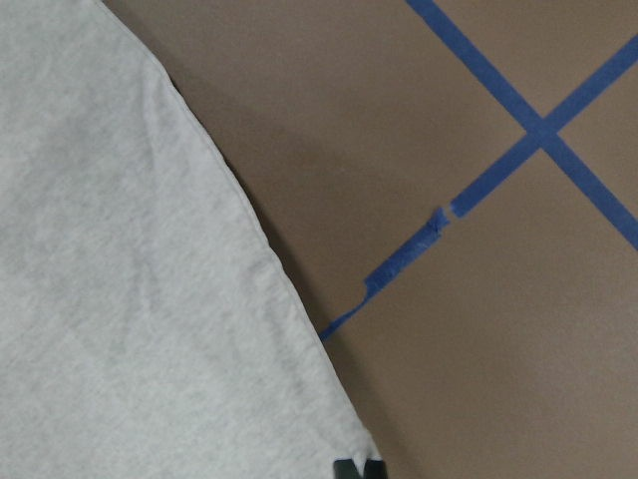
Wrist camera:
Operator: distance between the spot at column 112, row 175 and the spot at column 461, row 154, in mm? Reply in plain English.
Robot: Just about 189 millimetres.
Operator: In three-dimensional space, how far apart are the spot at column 15, row 310 and the spot at column 327, row 323, in mm? Reply in plain English.
Robot: Straight line: 177 millimetres.
Operator: What distance separates the spot at column 327, row 323 from the camera, in mm? Reply in plain English.
Robot: Its depth is about 249 millimetres.
Operator: Tell me the distance from the camera to the spot at column 461, row 154. Report lengths in mm. Reply in plain English.
Robot: Close to 239 millimetres.
Operator: Straight-line distance, the spot at column 188, row 348 to the spot at column 444, row 239, in mm? Reply in plain English.
Robot: Roughly 148 millimetres in a straight line.
Operator: Estimate depth: the spot at column 112, row 175. Report lengths in mm. Reply in plain English.
Robot: About 254 millimetres from the camera.
Operator: Estimate depth: the spot at column 188, row 348. Report lengths in mm. Reply in plain English.
Robot: It's 249 millimetres away.
Operator: Depth reading at the spot at column 444, row 239, in mm? Reply in plain English.
Robot: Roughly 241 millimetres.
